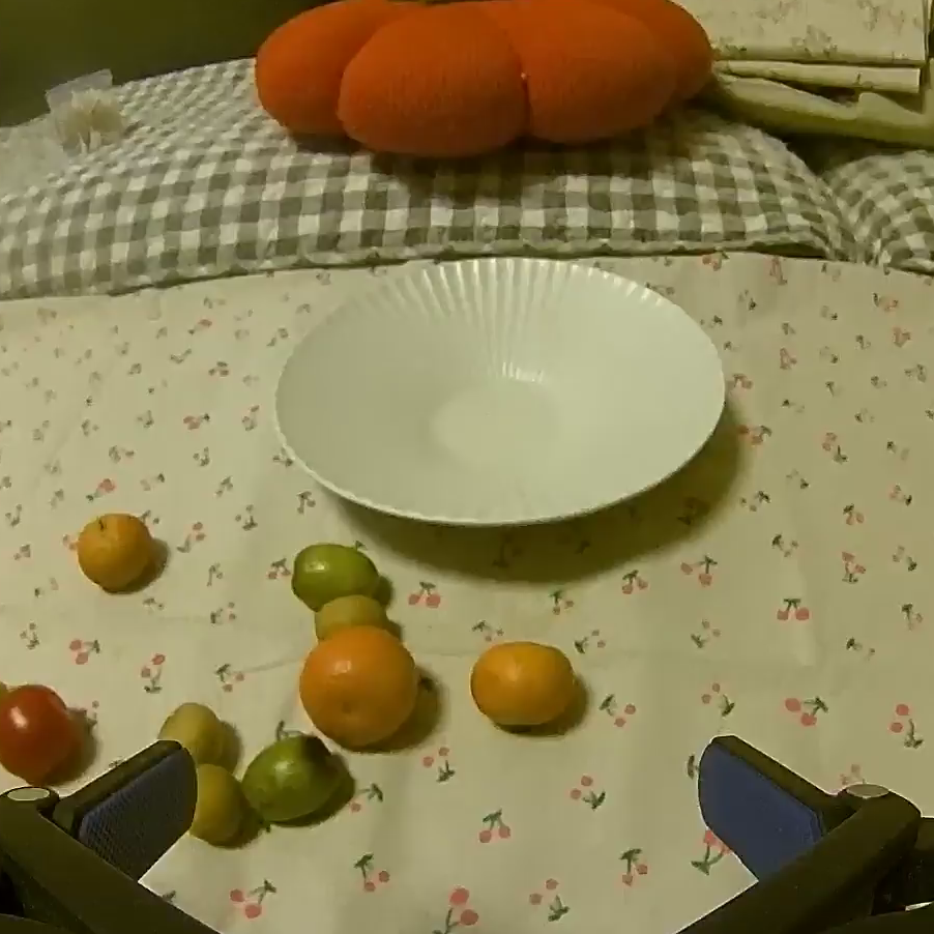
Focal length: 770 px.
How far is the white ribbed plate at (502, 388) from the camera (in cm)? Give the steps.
Real size ~ 21.1 cm
Edges: (276, 391), (724, 391)
Size in pixels = 724 - 276 = 448 px
Distance from the camera = focal length * real size / size in pixels = 770 * 21.1 / 448 = 36.3 cm
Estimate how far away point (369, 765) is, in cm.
27.2
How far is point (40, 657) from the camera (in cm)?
31.9
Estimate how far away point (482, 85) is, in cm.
43.5
